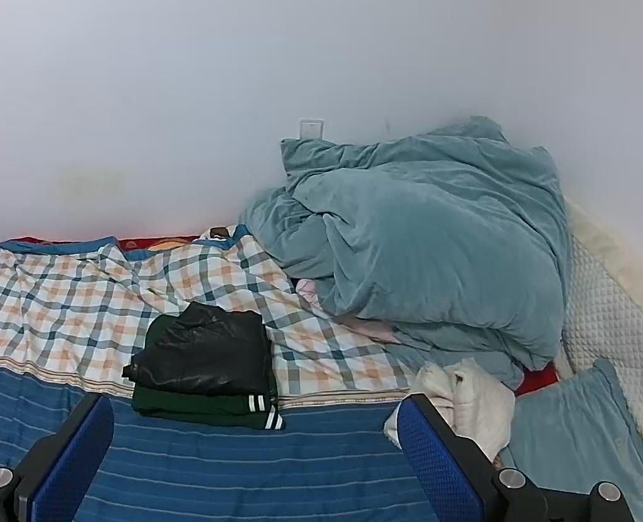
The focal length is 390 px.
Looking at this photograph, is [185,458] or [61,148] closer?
[185,458]

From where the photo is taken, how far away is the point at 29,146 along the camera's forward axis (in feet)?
3.479

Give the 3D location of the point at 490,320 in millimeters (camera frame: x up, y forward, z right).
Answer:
(-149, 948, 453)

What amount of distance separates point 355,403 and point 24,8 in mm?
1617

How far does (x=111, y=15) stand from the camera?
0.913m

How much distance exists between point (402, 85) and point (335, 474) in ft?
4.086

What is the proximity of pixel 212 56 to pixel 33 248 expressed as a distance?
101.0cm

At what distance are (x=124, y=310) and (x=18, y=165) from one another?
0.736 m

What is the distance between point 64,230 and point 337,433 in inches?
49.59

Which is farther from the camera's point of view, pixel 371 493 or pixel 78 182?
pixel 78 182

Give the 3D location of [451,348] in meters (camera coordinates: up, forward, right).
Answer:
(-0.232, 0.996, 0.363)

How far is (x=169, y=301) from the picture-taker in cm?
111.2

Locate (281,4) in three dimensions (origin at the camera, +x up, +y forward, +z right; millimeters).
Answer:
(827, 1036, -93)

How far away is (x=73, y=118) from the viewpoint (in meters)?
1.067

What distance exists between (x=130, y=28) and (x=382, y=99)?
89.0 centimetres

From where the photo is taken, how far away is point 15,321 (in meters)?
0.944

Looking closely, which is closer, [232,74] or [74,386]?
[74,386]

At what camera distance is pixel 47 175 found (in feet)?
3.758

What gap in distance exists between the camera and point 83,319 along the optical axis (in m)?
1.017

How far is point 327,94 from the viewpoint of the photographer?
1.250 m

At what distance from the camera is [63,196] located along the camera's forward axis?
1.206 meters
